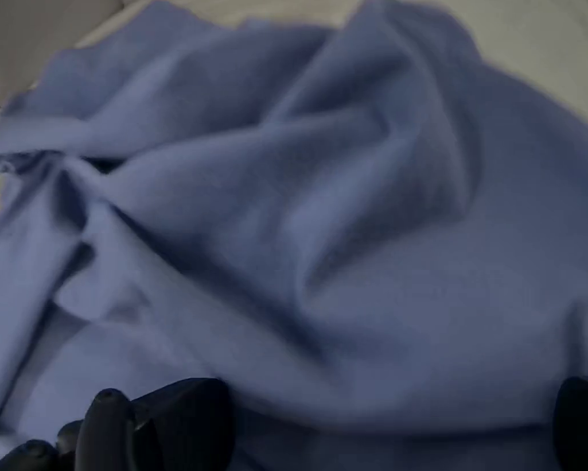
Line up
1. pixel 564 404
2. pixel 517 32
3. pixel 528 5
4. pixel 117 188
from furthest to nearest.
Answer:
pixel 528 5 → pixel 517 32 → pixel 117 188 → pixel 564 404

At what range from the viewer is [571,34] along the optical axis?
0.16 metres

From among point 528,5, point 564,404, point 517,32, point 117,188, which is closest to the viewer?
point 564,404

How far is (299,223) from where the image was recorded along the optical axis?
0.405 ft

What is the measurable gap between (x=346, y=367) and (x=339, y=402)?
0.01 m

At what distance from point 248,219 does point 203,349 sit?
5.3 cm

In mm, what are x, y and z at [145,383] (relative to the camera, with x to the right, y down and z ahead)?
(-67, 61, 126)

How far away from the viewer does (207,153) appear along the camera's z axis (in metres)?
0.13

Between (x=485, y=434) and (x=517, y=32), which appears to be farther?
(x=517, y=32)

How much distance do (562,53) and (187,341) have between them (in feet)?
0.92

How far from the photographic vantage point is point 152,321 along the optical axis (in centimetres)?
13.1

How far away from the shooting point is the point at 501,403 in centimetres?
9.4

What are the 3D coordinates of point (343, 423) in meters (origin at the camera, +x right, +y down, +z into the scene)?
(0.014, 0.067, 0.105)

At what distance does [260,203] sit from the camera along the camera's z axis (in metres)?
0.13

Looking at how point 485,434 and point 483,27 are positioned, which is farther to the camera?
point 483,27

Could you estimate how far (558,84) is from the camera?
13.2 centimetres

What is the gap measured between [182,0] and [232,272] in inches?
9.52

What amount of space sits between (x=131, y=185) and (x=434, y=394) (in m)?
0.15

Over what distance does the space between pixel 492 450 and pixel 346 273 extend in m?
0.09

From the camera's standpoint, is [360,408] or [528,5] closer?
[360,408]

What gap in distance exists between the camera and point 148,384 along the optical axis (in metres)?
0.13

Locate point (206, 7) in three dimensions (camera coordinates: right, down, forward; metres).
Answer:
(-0.078, -0.168, 0.209)

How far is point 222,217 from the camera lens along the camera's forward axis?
13.3 centimetres
